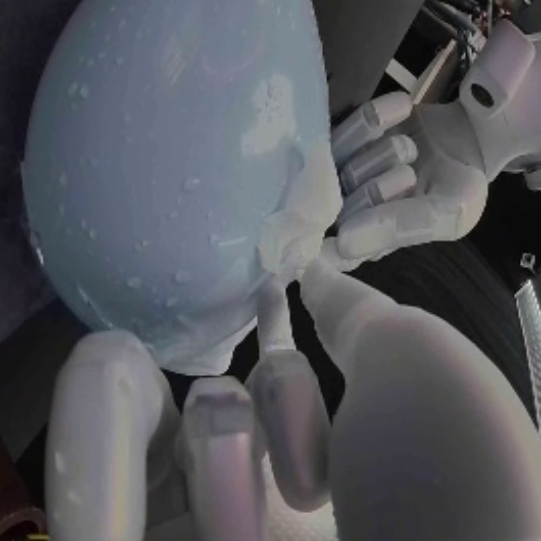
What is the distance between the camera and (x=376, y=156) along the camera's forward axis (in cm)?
19.4

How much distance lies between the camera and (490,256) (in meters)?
2.188

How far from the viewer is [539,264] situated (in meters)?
1.922

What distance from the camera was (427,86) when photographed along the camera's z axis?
3.683 ft

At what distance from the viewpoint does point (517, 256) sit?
2055mm

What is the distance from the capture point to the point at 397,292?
46.18 inches

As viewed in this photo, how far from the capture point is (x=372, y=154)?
0.195m

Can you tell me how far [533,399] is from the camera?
1232mm
